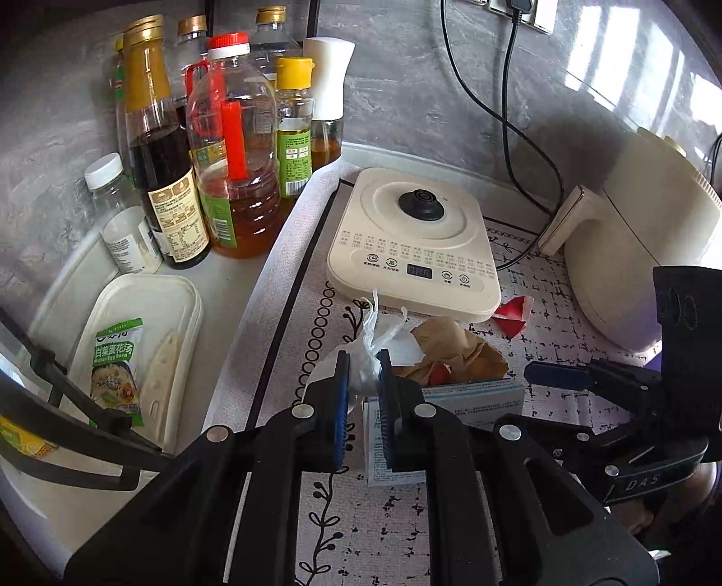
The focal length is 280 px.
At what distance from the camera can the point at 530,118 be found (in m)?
0.274

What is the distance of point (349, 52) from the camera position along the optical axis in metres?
0.218

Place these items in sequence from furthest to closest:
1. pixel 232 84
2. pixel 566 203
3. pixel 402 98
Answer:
pixel 402 98 > pixel 566 203 > pixel 232 84

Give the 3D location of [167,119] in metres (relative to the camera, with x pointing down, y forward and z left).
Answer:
(-0.137, 0.152, 0.156)

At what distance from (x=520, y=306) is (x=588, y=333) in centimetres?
13.4

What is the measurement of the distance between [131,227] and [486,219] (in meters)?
0.451

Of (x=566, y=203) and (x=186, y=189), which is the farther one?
(x=566, y=203)

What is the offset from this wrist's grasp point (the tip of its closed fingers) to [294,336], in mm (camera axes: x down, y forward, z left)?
(4, 94, 55)

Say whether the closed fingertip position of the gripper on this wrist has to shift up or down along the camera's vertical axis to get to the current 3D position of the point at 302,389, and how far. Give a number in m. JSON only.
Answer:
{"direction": "down", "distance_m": 0.041}

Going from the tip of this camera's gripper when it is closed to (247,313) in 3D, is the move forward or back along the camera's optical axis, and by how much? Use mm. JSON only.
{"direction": "forward", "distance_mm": 60}

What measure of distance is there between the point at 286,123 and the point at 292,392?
252mm

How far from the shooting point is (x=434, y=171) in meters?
0.362

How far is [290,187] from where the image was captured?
11.39 inches

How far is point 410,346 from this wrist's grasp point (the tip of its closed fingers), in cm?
3.5

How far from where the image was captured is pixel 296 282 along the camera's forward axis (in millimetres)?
258

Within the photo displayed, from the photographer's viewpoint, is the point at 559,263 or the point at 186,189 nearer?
the point at 186,189

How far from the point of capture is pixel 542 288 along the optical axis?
0.992 ft

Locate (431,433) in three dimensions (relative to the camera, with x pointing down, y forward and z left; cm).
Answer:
(4.2, 7.0, -2.0)

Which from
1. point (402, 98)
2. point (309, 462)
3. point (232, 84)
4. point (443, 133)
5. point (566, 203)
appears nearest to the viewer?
point (309, 462)

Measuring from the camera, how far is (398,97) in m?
0.299

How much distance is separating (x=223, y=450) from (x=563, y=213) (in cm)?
38.5

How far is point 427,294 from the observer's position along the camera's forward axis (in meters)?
0.236

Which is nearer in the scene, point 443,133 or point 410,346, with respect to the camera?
point 410,346

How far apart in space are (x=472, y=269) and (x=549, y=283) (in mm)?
151

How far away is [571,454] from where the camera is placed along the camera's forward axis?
3.32 inches

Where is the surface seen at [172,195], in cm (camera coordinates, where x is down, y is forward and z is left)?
(-8.0, 18.8, 16.0)

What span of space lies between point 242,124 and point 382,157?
0.764 ft
